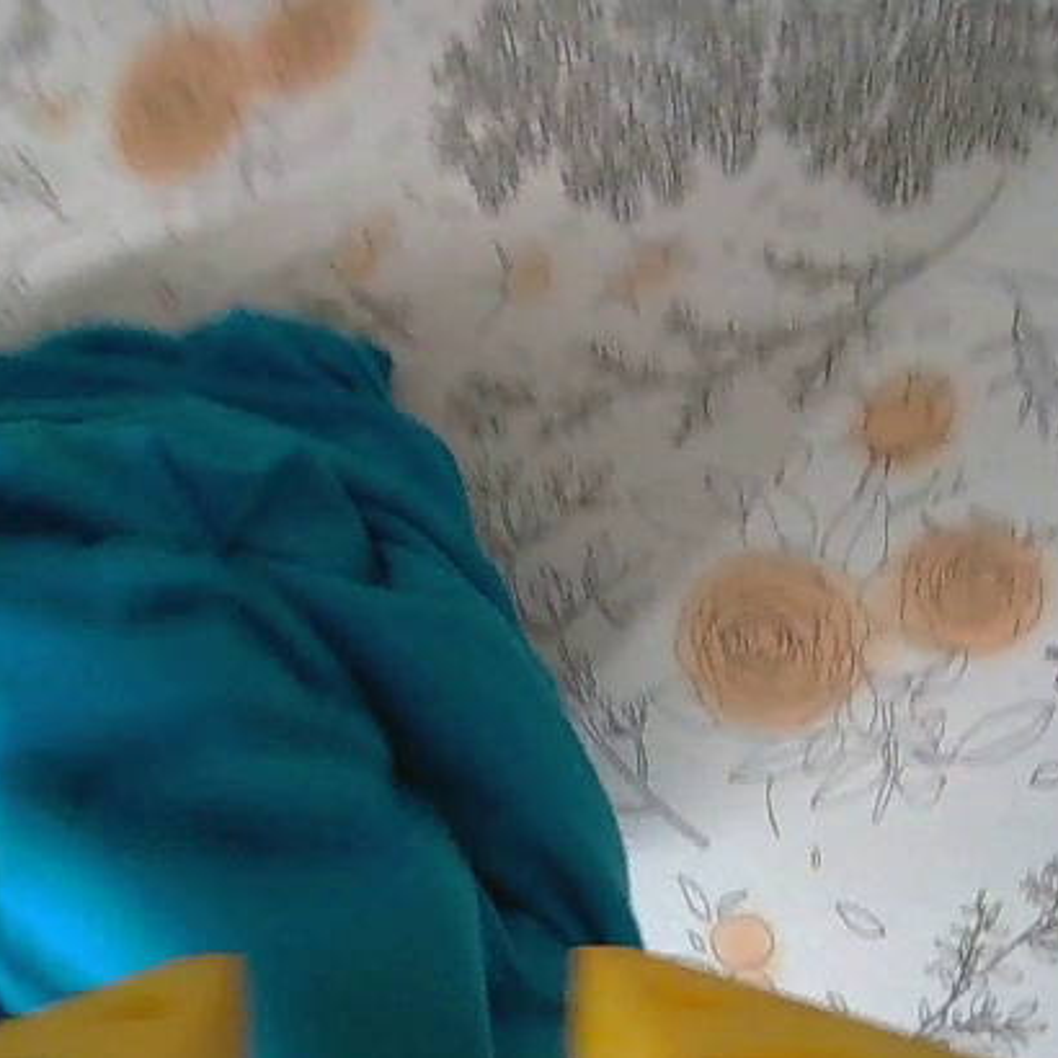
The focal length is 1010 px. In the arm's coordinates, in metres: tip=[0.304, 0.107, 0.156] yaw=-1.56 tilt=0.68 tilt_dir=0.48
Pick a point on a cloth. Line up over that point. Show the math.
Cloth: at (125, 775)
Going straight down, the gripper lands at: (584, 892)
Offset right in the picture ≈ -0.063 m
Offset up in the picture ≈ 0.023 m
Picture right, in the arm's axes = (cos(yaw), sin(yaw)) = (cos(-1.56), sin(-1.56)) = (0.011, -1.000)
Picture up, in the arm's axes = (-sin(yaw), cos(yaw)) = (1.000, 0.011)
Move = offset right × picture right + offset up × picture up = -0.063 × (0.011, -1.000) + 0.023 × (1.000, 0.011) = (0.022, 0.063) m
Target = tip + move = (0.304, 0.107) + (0.022, 0.063) = (0.326, 0.170) m
Distance to move = √(0.022² + 0.063²) = 0.067 m
Lined up before moving (within 0.02 m)? 0.067 ≥ 0.02, so no
